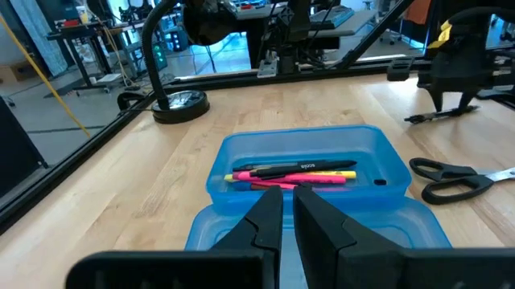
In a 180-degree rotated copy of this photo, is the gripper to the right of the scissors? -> Yes
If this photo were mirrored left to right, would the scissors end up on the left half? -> Yes
